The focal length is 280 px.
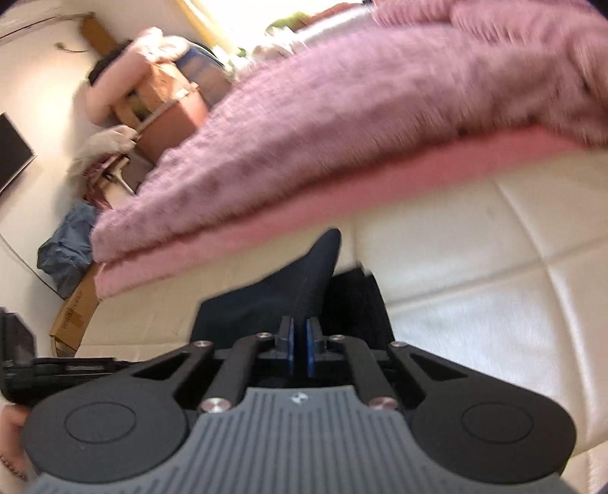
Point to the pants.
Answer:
[288,300]

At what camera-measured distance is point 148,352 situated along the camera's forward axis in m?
0.419

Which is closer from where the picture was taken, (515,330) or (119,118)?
(515,330)

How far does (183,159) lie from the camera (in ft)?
2.859

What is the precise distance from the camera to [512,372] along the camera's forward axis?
0.161 metres

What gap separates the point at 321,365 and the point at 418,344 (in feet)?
0.556

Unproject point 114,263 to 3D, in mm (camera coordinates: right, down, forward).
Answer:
(-541, 24, 691)

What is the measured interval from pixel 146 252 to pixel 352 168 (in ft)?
1.698

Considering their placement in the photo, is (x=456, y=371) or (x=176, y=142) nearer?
(x=456, y=371)

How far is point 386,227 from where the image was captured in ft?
1.093

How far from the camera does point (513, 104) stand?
0.267 meters

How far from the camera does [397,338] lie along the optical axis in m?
0.237

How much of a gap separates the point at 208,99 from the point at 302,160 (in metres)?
2.019

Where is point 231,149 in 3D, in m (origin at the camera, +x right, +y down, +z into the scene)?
(-0.130, -0.197, 0.492)

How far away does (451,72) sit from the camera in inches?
13.00

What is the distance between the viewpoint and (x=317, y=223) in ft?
1.336

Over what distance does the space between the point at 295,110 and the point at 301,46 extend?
5.367 ft

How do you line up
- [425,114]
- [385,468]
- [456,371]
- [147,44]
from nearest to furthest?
[385,468] → [456,371] → [425,114] → [147,44]
